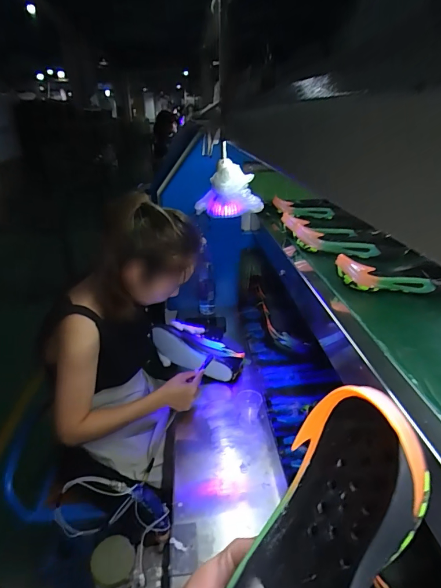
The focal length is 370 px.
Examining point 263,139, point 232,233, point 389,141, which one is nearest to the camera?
point 263,139

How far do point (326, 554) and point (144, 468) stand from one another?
805 mm

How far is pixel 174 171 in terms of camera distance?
52.34 inches

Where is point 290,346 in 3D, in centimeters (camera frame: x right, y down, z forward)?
(23.6, 17.5, 124.5)

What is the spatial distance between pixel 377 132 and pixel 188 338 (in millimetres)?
877

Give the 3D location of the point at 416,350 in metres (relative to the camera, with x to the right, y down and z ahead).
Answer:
(0.295, 0.085, 0.556)

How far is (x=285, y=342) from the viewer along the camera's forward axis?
1.25 meters

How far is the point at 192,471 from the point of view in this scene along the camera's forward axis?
0.87 m

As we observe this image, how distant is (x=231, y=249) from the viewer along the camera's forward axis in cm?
151.1

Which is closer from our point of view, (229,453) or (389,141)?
(229,453)

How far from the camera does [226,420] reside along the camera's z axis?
0.96 meters

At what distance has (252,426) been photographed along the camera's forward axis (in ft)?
3.09

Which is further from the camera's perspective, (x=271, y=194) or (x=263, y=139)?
(x=271, y=194)

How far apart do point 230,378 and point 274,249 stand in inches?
23.10

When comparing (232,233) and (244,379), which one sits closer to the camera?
(244,379)

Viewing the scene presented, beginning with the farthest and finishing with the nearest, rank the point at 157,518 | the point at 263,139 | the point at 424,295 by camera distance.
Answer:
the point at 263,139 > the point at 424,295 > the point at 157,518

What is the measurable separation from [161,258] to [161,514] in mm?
504

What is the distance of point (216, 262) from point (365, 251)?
74.8 centimetres

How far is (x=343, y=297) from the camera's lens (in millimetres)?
753

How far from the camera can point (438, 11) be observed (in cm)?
92.4

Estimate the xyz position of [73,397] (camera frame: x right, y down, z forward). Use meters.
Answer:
(-0.336, 0.237, 0.849)

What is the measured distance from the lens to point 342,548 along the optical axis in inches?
8.93

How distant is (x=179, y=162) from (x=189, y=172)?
0.164 feet
